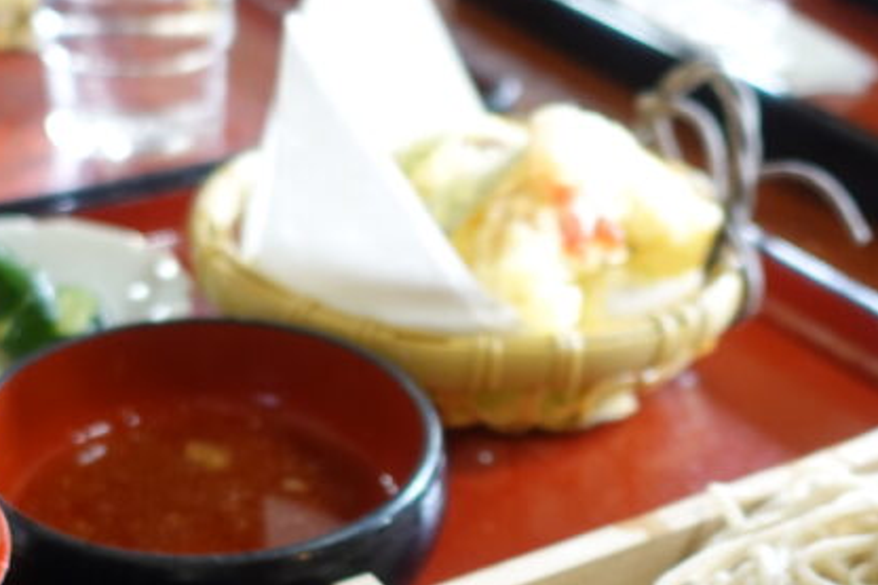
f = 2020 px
Give me the depth of the woven bamboo basket at x=537, y=355. In cm, please. Return JSON.

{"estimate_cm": 51.4}

How far is the white napkin cone at x=359, y=127 from where the picture was taken in cm? Return JSON.

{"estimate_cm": 52.1}

What's the 3D distance the white napkin cone at x=359, y=127 to the woven bamboo basket at x=537, y=355 in cm? Return JSON.

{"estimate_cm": 7.5}

Camera-to-pixel x=834, y=349 range in cm? Return JSON.

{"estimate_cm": 57.7}

how about pixel x=469, y=288, is it farther than 20 centimeters from the camera
Return JSON.

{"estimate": true}

What's the 3D distance pixel x=834, y=349 to pixel x=541, y=476 in cm? Return JSON.

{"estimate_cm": 10.4}

Calculate the distance from pixel x=469, y=288 to pixel x=644, y=250. In cm, please. Return JSON.

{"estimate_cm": 5.7}

